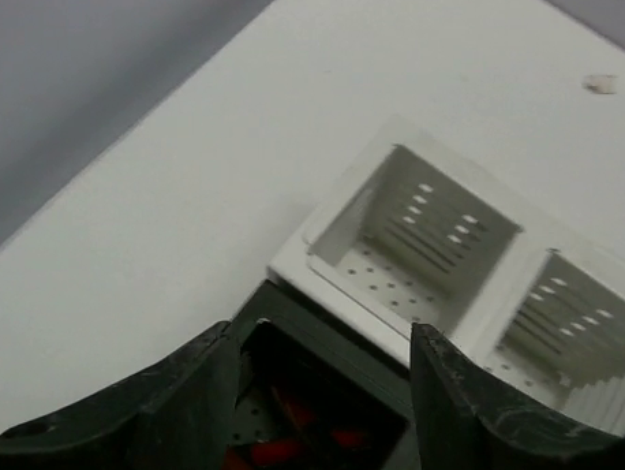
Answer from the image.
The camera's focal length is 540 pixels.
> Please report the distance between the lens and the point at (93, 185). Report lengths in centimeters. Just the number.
39
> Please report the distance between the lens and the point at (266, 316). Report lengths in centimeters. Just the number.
23
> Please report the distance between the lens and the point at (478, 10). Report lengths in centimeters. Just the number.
49
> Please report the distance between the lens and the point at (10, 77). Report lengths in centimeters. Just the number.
34
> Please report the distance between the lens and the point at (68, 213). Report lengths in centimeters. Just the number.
38
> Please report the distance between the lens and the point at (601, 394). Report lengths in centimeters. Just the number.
28
